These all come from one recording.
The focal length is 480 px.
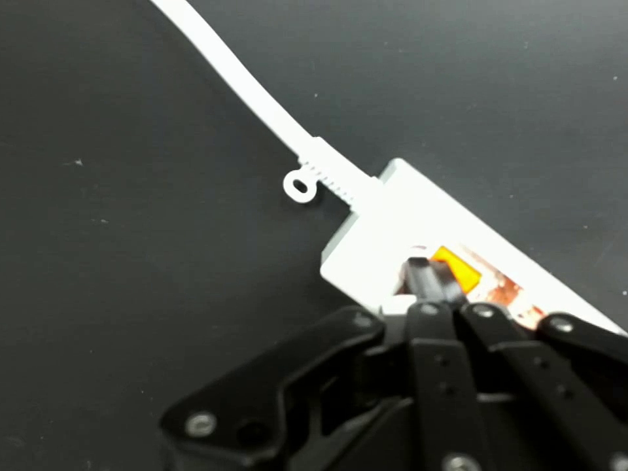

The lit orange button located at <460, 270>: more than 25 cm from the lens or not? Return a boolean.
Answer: False
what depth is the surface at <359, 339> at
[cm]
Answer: 11.3 cm.
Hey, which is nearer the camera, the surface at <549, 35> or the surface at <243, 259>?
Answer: The surface at <549, 35>.
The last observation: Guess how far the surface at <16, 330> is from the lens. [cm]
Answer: 23.1 cm.
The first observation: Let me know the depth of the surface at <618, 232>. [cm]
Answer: 19.4 cm.
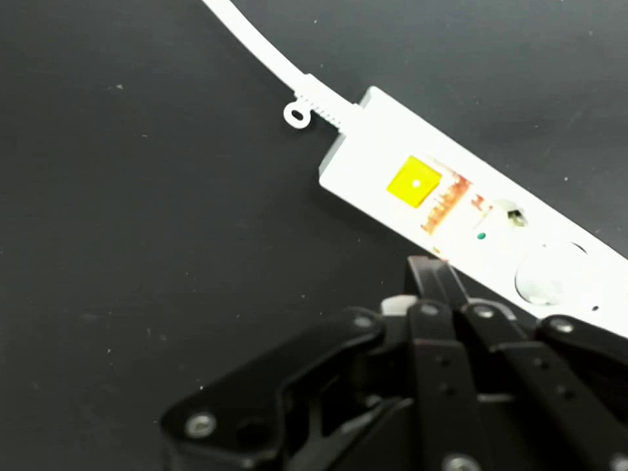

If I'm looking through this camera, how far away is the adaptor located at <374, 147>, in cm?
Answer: 21.9 cm.
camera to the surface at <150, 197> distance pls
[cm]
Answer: 27.6 cm.
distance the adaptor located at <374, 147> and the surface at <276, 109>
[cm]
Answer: 6.3 cm.
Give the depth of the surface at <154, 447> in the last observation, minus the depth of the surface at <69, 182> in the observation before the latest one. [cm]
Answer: -13.2 cm.
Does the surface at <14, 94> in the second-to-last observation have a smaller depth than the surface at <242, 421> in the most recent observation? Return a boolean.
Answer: False
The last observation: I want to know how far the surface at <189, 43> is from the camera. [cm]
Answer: 24.1 cm.
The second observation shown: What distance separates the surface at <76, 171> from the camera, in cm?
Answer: 27.2 cm.
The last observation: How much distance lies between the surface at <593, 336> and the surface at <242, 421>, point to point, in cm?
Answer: 8.4 cm.
